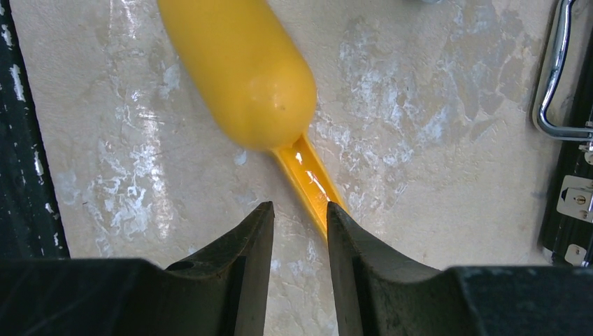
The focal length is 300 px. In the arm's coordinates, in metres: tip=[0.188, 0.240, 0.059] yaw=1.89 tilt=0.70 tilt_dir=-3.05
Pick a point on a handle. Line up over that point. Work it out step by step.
Handle: pixel (307, 174)
Spot straight below the gripper: (284, 201)
Gap right in the image ≈ 0.013 m
Gap up in the image ≈ 0.020 m
Image right, in the arm's axes = (cos(yaw), sin(yaw)) = (cos(1.89), sin(1.89)) = (-0.314, 0.949)
Image up, in the arm's axes = (-sin(yaw), cos(yaw)) = (-0.949, -0.314)
Move = gap right · image right + gap up · image up = 0.013 · (-0.314, 0.949) + 0.020 · (-0.949, -0.314) = (-0.023, 0.006) m
Goal = tip + move = (0.188, 0.240) + (-0.023, 0.006) = (0.165, 0.246) m
Distance to move = √((-0.023)² + 0.006²) = 0.024 m
Lined up before the move (within 0.02 m)? 0.024 ≥ 0.02, so no
